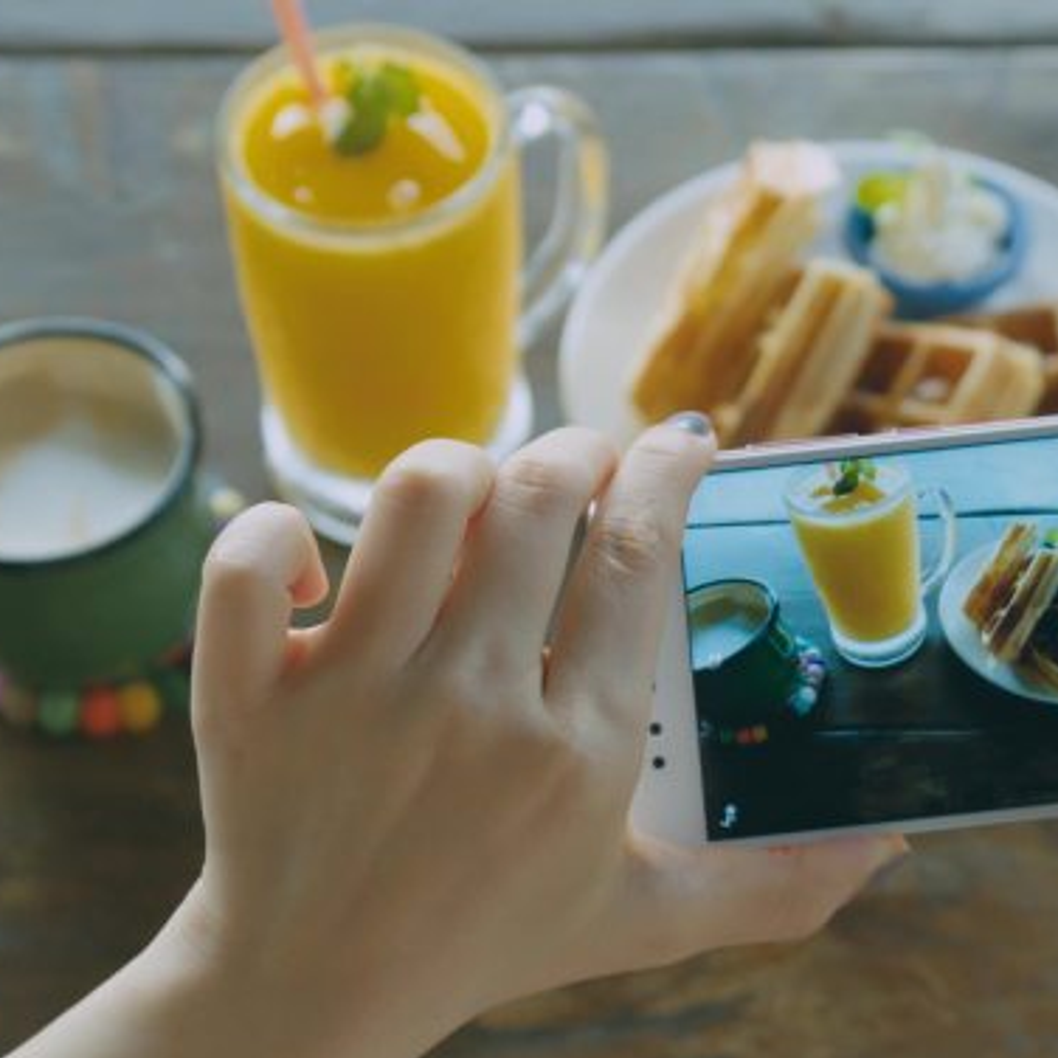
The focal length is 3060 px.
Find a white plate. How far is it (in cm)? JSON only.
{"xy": [679, 220], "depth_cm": 93.8}
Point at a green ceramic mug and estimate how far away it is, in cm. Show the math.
Pixel: (54, 496)
Opposite edges: (1, 327), (116, 679)
Size in pixels = √((116 - 1)² + (679 - 327)²) = 370 px
True size ≈ 10.2 cm
Distance = focal length × true size / size in pixels = 3060 × 10.2 / 370 = 84.4 cm
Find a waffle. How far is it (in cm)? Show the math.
Pixel: (735, 279)
Opposite edges: (657, 420), (808, 144)
Size in pixels = √((808 - 657)² + (420 - 144)²) = 315 px
True size ≈ 9.3 cm
Distance = focal length × true size / size in pixels = 3060 × 9.3 / 315 = 90.3 cm
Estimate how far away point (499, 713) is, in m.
0.703
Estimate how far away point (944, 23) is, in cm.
99.3
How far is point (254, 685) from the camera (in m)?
0.694
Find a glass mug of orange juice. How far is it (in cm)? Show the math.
Pixel: (395, 251)
Opposite edges: (350, 538), (423, 37)
Size in pixels = √((423 - 350)² + (538 - 37)²) = 506 px
True size ≈ 14.4 cm
Distance = focal length × true size / size in pixels = 3060 × 14.4 / 506 = 87.1 cm
